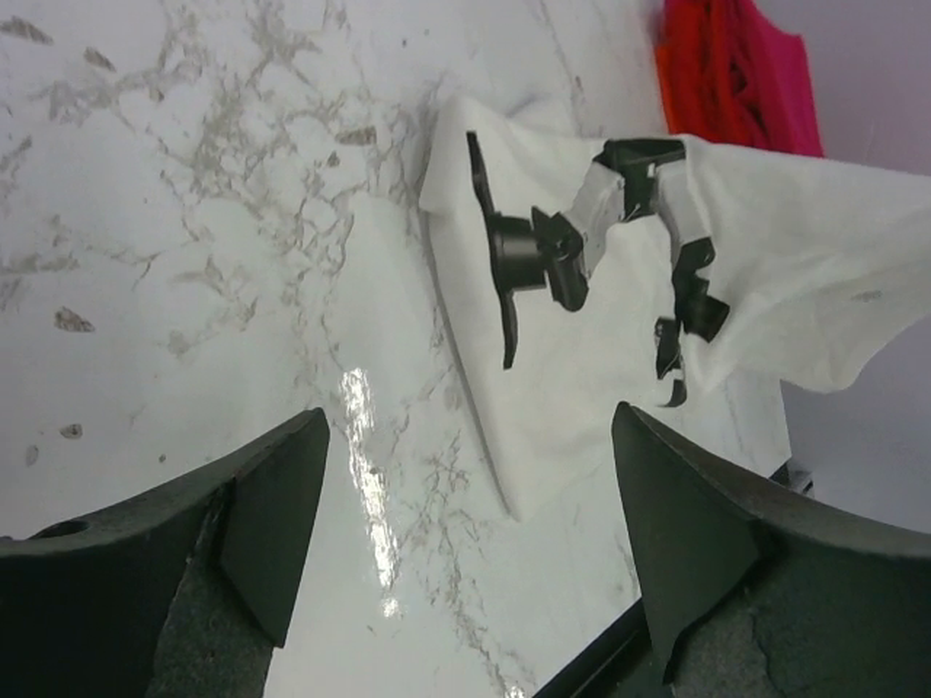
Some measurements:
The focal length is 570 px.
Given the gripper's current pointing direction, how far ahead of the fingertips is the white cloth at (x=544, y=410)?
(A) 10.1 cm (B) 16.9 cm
(A) 10.1 cm
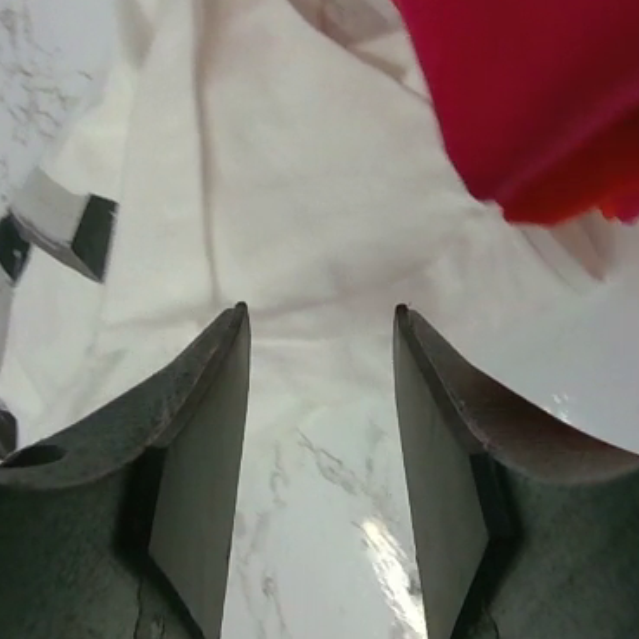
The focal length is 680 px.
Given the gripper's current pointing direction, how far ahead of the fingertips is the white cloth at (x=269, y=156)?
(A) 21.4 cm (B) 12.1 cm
(B) 12.1 cm
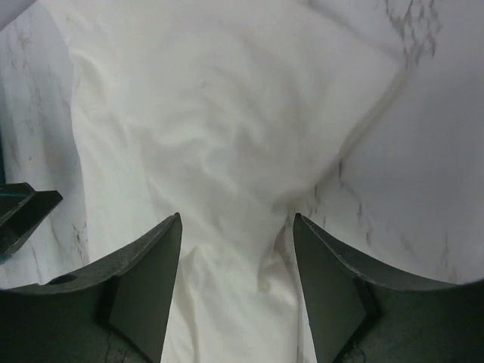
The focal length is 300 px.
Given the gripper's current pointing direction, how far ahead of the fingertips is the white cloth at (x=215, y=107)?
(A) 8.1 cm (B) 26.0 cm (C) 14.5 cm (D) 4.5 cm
(A) 8.1 cm
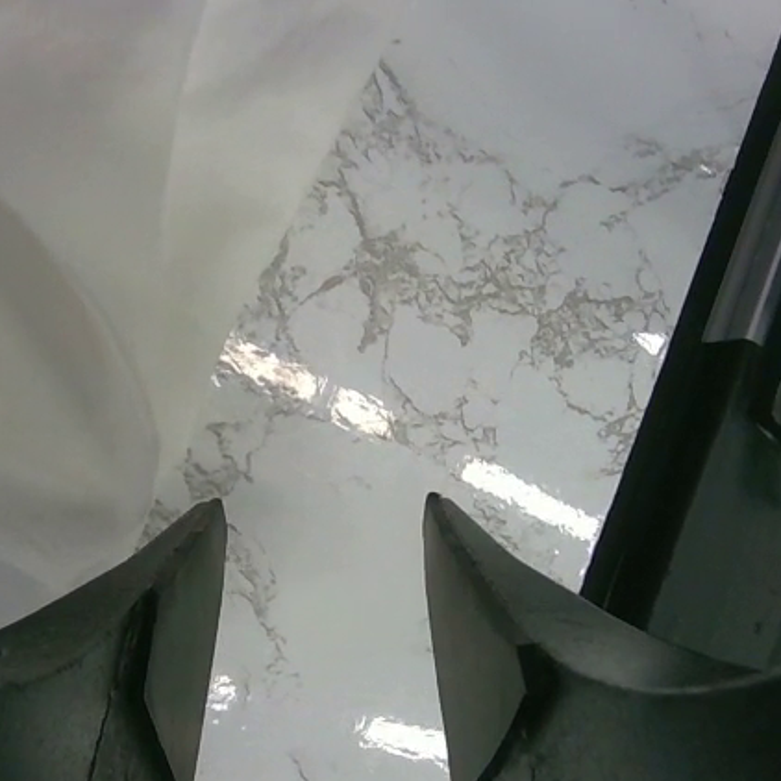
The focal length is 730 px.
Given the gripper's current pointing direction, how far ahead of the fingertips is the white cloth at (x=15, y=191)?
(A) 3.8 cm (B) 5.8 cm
(B) 5.8 cm
